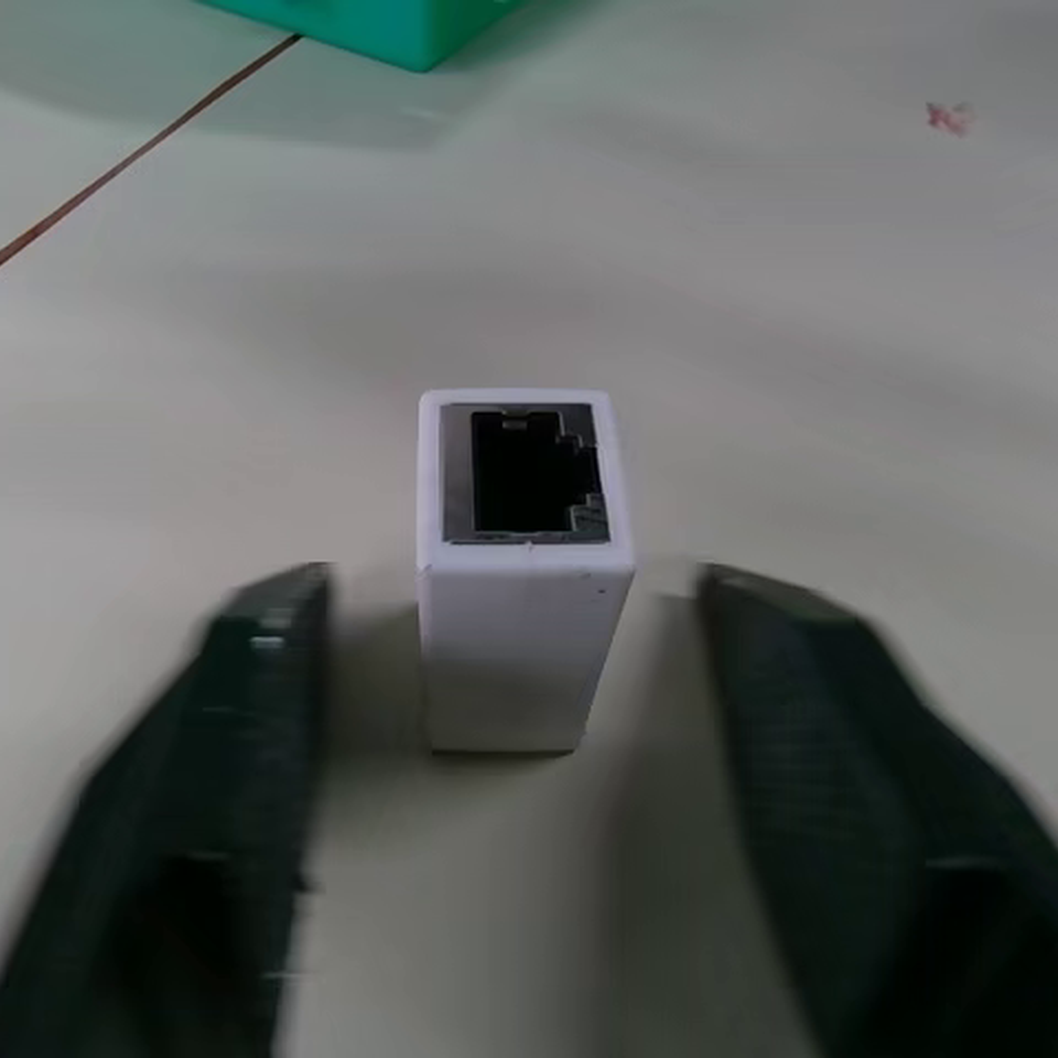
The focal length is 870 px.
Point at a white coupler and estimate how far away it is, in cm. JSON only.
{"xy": [523, 569], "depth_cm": 7.3}
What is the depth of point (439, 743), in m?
0.091
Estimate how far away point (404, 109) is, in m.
0.173
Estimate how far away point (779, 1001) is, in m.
0.077
